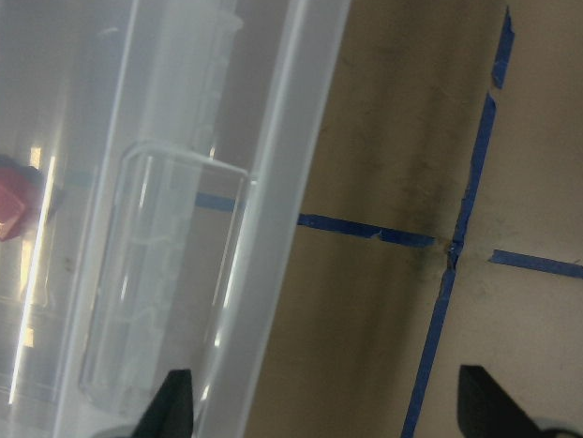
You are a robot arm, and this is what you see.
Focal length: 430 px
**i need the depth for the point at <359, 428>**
34.4 cm

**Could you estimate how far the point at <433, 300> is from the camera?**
33.1 cm

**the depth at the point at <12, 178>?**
29.6 cm

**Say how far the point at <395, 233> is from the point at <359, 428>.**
15.9 cm

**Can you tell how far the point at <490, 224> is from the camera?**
32.4 cm

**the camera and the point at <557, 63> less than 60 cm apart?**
yes

